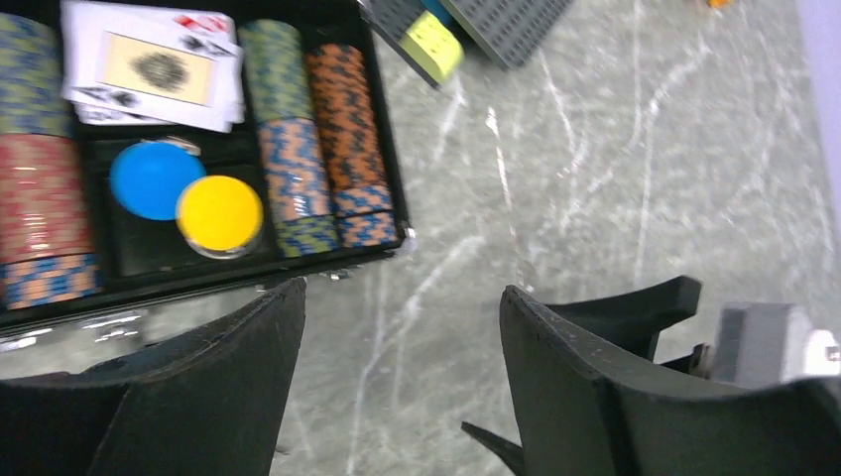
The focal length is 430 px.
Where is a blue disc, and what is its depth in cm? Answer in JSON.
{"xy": [156, 169], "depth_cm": 26.9}
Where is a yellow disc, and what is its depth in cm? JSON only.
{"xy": [220, 207], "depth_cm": 28.2}
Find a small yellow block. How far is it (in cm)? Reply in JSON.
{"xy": [430, 44], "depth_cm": 35.1}
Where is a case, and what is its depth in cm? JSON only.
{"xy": [141, 247], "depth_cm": 27.8}
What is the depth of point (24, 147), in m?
0.227
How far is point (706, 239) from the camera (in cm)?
52.0
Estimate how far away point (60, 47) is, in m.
0.254
